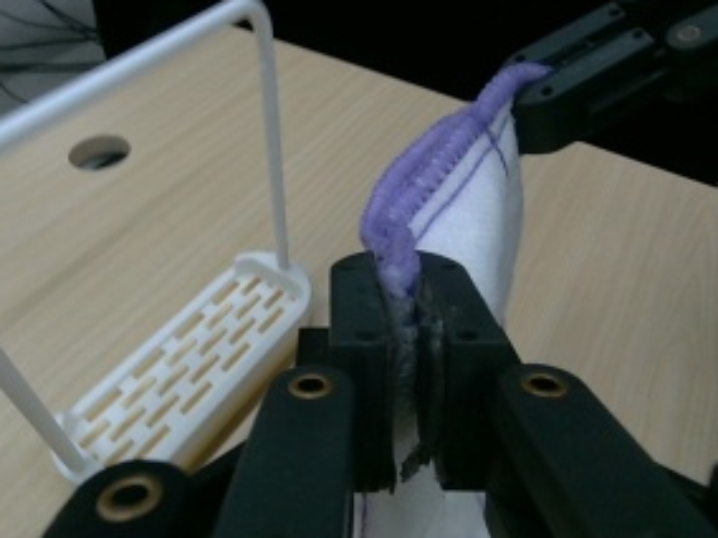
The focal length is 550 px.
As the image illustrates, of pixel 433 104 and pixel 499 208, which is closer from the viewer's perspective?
pixel 499 208

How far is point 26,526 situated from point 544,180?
1.368 ft

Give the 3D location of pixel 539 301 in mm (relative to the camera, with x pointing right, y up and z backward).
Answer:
(121, -22, -369)

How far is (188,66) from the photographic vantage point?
21.54 inches

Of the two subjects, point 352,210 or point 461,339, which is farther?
point 352,210

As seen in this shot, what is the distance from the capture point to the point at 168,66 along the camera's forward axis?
54.4 cm

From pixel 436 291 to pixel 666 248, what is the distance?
15.17 inches

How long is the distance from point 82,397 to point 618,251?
0.364 metres

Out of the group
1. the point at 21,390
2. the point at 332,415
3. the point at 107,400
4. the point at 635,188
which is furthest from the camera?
the point at 635,188

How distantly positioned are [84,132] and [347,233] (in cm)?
25.3

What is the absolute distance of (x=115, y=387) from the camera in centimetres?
29.3

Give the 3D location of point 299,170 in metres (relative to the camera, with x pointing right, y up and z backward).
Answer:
(-0.049, 0.081, -0.447)

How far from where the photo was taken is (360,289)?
0.303ft

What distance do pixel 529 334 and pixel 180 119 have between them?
34.6 cm

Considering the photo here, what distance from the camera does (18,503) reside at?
26.3 centimetres

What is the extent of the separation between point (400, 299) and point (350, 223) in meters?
0.316

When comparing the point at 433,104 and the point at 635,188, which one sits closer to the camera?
the point at 635,188

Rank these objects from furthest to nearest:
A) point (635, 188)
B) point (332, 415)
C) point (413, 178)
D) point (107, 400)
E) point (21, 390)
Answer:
point (635, 188) → point (107, 400) → point (21, 390) → point (413, 178) → point (332, 415)

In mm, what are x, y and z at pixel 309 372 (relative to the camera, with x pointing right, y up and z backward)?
(-7, -14, -73)

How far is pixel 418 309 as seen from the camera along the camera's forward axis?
0.306 feet

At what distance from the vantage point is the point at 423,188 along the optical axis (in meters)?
0.124

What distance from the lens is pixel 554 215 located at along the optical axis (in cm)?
42.6

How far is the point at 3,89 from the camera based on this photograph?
1.586 m
